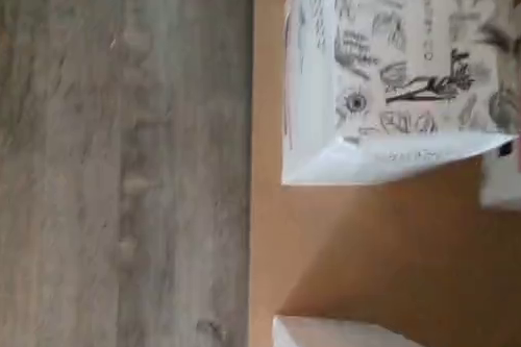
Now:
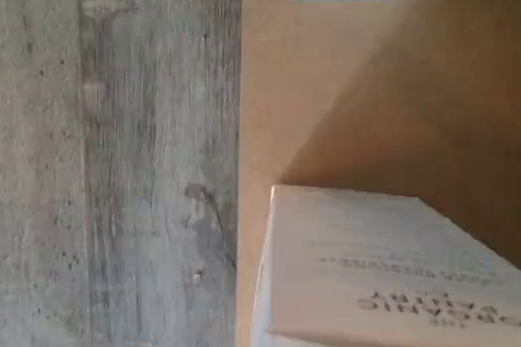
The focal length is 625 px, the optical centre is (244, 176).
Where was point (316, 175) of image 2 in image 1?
[305, 308]
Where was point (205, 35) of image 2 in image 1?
[215, 204]
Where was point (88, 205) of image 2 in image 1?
[117, 338]
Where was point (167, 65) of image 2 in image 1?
[185, 226]
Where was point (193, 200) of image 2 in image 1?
[202, 333]
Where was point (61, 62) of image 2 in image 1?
[105, 224]
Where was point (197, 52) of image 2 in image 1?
[208, 217]
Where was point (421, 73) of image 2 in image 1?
[375, 234]
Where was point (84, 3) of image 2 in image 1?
[125, 182]
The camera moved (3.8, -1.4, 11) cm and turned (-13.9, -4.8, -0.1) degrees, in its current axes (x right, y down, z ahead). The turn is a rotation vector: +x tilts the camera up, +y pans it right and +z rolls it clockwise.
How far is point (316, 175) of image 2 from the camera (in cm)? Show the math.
In image 1: (305, 308)
Lens distortion: small
With the camera's turn undone = (305, 308) rotated by (13.9, 4.8, 0.1) degrees = (357, 155)
Disparity in x = 357 - 316 = 41 px
Pixels from centre = 357 - 244 = 113 px
Depth = (focal length * move right - pixels from centre * move ahead) / disparity = (625 * 3.8 - 113 * 11) / 41 = (2375 - 1243) / 41 = 1132 / 41 = 27.6 cm
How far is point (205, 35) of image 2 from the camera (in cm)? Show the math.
In image 1: (215, 204)
Lens distortion: small
With the camera's turn undone = (215, 204) rotated by (13.9, 4.8, 0.1) degrees = (268, 51)
Disparity in x = 268 - 205 = 63 px
Pixels from centre = 268 - 244 = 24 px
Depth = (focal length * move right - pixels from centre * move ahead) / disparity = (625 * 3.8 - 24 * 11) / 63 = (2375 - 264) / 63 = 2111 / 63 = 33.5 cm
